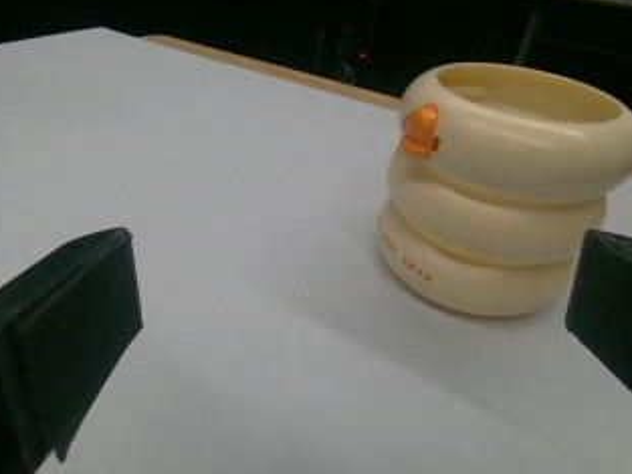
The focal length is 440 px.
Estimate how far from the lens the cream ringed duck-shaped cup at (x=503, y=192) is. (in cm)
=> 17.1 centimeters
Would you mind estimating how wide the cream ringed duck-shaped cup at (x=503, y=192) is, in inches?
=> 3.7 inches
